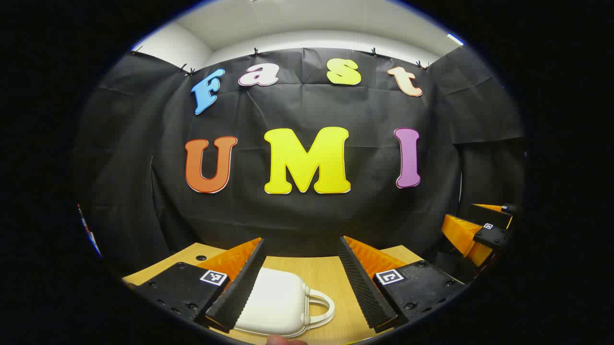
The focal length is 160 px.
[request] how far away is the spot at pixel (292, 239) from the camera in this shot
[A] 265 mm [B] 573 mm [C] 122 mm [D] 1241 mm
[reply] [B]
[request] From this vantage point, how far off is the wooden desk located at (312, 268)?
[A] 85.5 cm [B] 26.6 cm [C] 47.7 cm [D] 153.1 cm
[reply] [C]
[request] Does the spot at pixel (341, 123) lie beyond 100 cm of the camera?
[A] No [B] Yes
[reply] [A]
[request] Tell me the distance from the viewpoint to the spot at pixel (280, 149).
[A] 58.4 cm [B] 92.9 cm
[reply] [A]
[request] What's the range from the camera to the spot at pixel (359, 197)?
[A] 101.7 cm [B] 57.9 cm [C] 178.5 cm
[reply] [B]
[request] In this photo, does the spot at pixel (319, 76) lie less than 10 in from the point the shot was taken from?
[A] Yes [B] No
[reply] [B]
